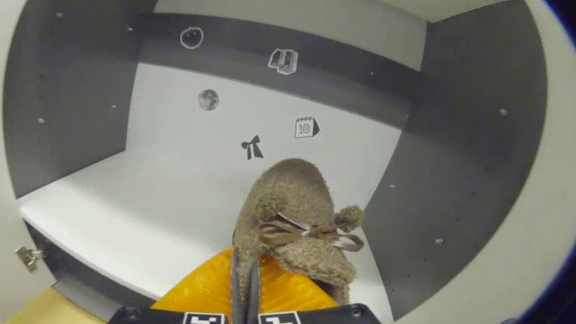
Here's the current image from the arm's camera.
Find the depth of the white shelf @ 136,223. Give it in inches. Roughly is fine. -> It's 10 in away.
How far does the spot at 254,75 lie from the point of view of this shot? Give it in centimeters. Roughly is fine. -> It's about 35 cm away.
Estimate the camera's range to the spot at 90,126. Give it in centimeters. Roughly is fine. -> About 27 cm from the camera.
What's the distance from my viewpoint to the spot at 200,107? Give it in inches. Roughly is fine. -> Estimated at 15 in.
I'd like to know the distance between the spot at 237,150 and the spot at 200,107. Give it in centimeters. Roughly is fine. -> Best guess: 11 cm.
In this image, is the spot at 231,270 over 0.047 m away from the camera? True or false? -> true
